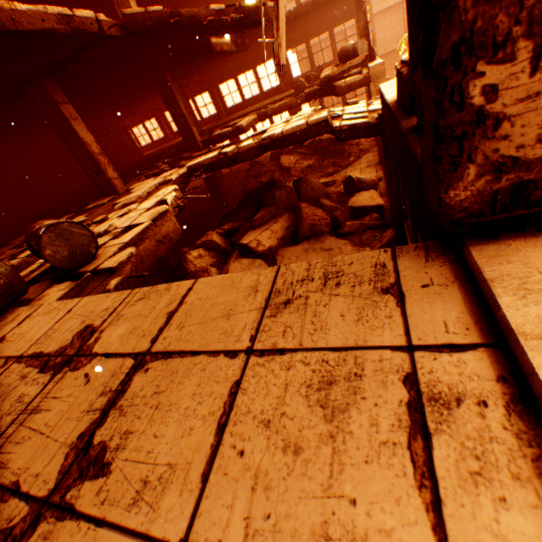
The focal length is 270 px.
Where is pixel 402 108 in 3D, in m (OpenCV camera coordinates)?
(1.41, -1.73, 2.89)

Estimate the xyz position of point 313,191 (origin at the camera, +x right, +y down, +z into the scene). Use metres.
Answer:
(1.28, -2.38, 8.14)

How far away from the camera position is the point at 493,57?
652 mm

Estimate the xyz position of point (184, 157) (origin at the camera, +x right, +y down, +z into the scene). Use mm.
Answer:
(-3493, -4584, 10906)

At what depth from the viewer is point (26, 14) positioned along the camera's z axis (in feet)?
13.6

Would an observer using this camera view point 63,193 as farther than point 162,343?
Yes

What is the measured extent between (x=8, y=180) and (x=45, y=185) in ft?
4.56

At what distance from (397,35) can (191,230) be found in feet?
91.1

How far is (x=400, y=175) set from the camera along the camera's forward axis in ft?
10.0

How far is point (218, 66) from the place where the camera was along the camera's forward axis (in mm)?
15906

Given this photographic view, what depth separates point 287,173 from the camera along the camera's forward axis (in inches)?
475

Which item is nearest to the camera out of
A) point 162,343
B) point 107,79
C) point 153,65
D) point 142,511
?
point 142,511

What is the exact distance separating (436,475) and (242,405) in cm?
54

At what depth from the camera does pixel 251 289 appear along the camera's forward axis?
1.38m

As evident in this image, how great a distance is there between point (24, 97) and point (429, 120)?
9563 millimetres

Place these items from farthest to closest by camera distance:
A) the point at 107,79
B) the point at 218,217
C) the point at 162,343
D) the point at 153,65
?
the point at 218,217 → the point at 153,65 → the point at 107,79 → the point at 162,343

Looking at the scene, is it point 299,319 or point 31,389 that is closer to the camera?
point 299,319

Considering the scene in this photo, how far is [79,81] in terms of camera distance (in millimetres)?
7340

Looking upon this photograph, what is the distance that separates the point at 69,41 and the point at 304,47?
28.5 metres

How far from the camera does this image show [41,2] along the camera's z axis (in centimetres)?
922

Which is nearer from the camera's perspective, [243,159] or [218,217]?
[243,159]

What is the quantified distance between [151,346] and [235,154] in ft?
19.3

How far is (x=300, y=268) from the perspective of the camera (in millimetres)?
1371
